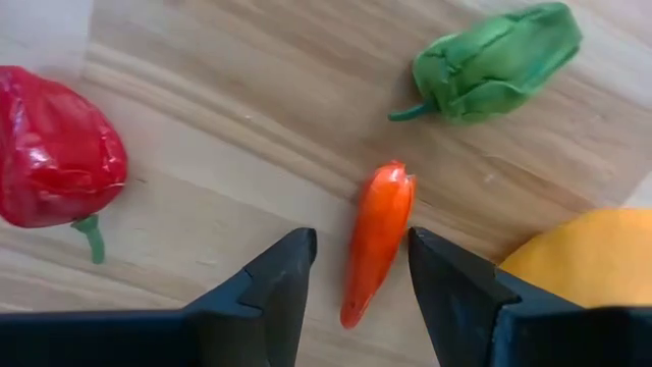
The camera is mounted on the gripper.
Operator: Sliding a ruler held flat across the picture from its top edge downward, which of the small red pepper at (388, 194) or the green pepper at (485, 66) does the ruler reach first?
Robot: The green pepper.
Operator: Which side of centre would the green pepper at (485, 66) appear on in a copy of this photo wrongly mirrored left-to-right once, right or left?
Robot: Left.
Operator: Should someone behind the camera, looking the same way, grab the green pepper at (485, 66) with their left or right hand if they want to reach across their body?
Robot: Left.
